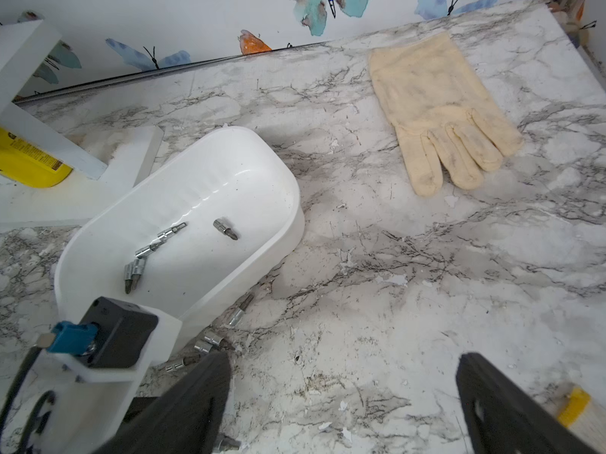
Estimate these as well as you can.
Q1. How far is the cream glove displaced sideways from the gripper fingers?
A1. Right: 12.4 cm.

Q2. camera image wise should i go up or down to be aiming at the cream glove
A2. Up.

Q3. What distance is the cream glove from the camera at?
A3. 32.6 cm.

